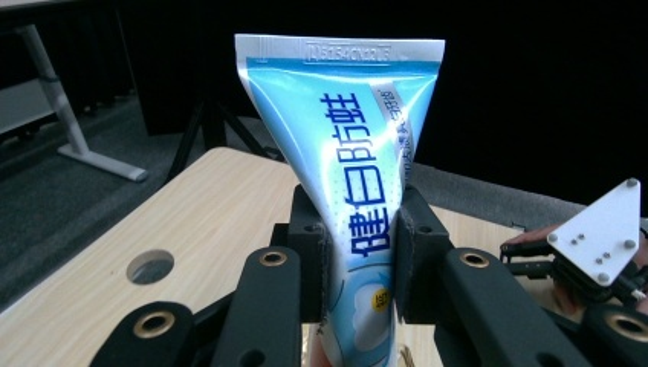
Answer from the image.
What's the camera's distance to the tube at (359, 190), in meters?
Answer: About 0.084 meters.
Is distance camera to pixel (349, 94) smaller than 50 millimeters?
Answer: No.
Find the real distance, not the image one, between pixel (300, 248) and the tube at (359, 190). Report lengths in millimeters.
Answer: About 21 millimeters.
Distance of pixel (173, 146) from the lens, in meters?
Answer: About 1.705 meters.
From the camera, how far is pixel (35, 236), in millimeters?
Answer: About 1194 millimeters.
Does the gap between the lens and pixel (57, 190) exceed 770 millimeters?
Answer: Yes.
